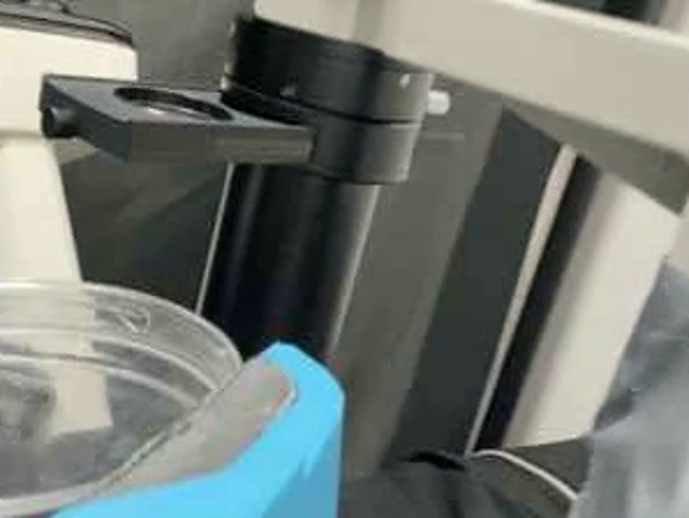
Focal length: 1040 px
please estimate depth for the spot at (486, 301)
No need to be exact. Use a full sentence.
The picture puts the spot at (486, 301) at a depth of 99 centimetres.
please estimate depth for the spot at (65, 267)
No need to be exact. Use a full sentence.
The picture puts the spot at (65, 267) at a depth of 42 centimetres.
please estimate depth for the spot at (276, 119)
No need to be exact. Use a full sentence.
The picture puts the spot at (276, 119) at a depth of 27 centimetres.
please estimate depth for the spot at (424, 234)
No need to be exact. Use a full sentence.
The picture puts the spot at (424, 234) at a depth of 92 centimetres.
